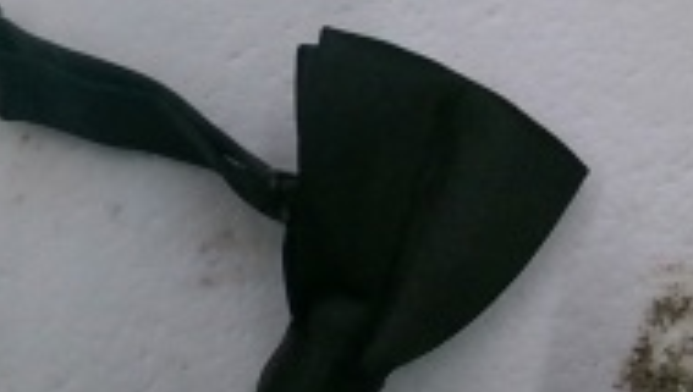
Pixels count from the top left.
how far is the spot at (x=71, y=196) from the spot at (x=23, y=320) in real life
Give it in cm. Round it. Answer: 2 centimetres.
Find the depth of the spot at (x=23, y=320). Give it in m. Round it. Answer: 0.13 metres.
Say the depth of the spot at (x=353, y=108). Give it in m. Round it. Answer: 0.11 metres.
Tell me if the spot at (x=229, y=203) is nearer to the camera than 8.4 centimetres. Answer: No.
